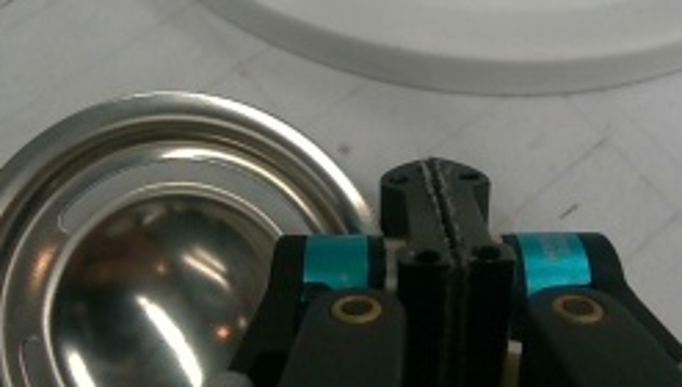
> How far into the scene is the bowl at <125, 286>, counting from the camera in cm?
9.6 cm.
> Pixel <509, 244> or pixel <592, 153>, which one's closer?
Pixel <509, 244>.
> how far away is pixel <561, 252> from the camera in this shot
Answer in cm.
7.8 cm.
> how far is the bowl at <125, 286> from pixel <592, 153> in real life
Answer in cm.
8.9 cm.
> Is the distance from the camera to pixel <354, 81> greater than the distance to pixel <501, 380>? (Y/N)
Y.
